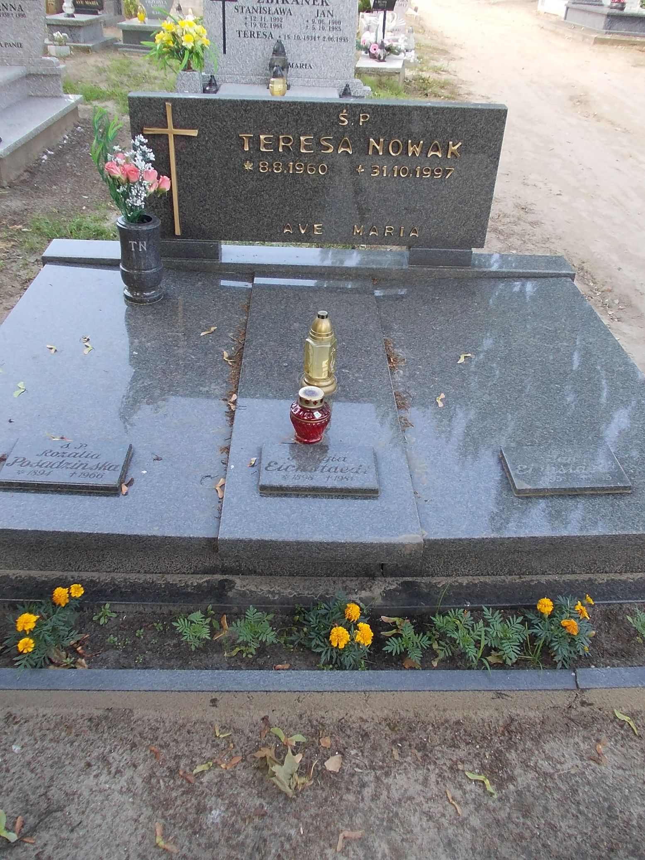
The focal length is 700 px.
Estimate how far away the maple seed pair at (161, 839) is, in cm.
127.1
